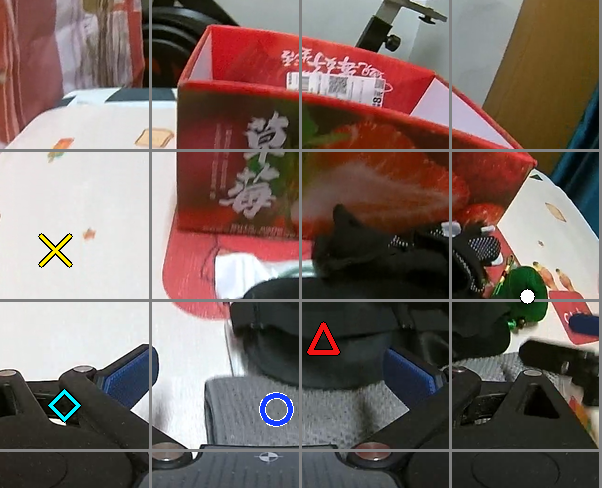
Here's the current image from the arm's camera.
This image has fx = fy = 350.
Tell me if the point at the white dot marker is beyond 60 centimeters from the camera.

no

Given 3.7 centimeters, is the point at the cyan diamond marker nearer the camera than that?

no

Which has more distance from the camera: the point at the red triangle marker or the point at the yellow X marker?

the point at the yellow X marker

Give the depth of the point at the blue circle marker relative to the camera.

around 15.5 centimeters

